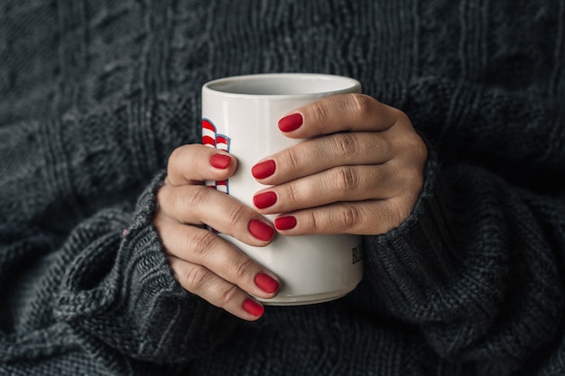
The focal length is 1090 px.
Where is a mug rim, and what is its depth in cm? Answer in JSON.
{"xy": [242, 78], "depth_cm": 59.4}
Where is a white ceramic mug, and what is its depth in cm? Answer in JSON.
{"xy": [258, 140], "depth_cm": 53.9}
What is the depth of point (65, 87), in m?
0.751
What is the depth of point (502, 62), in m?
0.711
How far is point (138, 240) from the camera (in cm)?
60.6
